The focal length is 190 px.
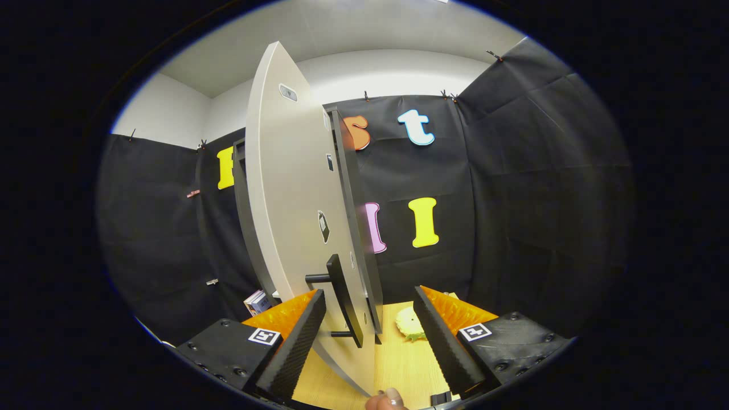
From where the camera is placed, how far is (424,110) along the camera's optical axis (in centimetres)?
92.1

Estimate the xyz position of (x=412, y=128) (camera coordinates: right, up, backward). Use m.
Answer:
(0.241, 0.538, -0.925)

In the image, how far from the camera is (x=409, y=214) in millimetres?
964

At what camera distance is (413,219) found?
0.966m

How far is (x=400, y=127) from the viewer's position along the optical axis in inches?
36.51

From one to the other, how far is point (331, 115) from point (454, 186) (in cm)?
77.3

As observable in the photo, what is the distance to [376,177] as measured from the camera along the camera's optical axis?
3.120 ft

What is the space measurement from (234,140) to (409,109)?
1.147m

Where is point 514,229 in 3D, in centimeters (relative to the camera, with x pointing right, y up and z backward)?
(70.4, -9.3, -70.2)

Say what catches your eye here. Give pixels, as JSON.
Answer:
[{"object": "cabinet door", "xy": [290, 199]}]

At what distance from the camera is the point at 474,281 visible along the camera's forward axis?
958mm

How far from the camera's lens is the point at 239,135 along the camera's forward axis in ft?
3.043

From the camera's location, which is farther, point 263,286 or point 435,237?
point 435,237

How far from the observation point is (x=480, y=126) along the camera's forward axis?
30.83 inches

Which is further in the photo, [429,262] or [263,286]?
[429,262]

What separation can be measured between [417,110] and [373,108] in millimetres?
260

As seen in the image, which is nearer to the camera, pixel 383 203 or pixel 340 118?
pixel 340 118

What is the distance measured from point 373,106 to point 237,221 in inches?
44.88
